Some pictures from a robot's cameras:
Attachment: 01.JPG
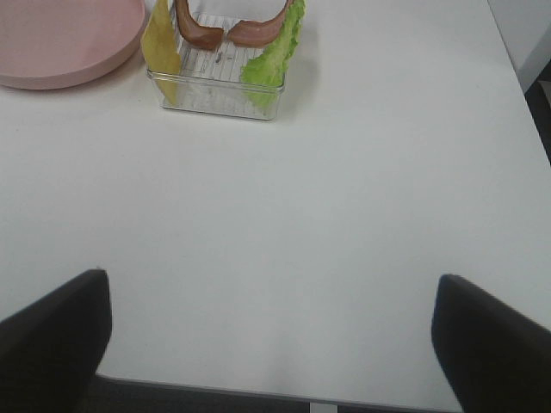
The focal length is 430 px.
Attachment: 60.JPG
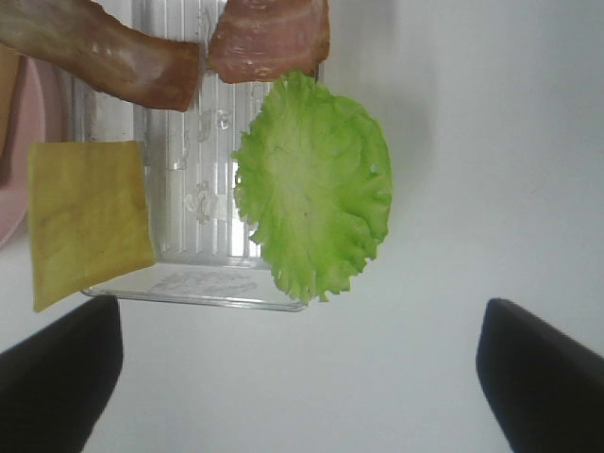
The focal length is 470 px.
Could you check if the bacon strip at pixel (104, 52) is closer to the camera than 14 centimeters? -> no
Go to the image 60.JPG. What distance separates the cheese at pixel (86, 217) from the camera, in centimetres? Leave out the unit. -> 25.3
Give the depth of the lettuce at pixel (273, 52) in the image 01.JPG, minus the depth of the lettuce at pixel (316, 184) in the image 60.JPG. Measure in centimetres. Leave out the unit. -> 20.9
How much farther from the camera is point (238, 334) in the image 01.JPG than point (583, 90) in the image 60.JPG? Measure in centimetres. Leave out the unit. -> 6.3
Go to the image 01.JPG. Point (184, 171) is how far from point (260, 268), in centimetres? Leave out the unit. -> 11.9
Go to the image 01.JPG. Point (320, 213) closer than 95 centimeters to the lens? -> yes
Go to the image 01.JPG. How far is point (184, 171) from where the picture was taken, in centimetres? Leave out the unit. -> 40.0
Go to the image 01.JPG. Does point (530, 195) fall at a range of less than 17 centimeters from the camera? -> no
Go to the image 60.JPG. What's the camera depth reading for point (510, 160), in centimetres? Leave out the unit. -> 26.6
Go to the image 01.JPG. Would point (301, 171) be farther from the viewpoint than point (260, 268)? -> yes
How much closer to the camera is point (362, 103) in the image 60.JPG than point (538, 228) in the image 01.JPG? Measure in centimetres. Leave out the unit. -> 12.1
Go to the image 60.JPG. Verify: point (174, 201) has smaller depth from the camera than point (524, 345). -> no
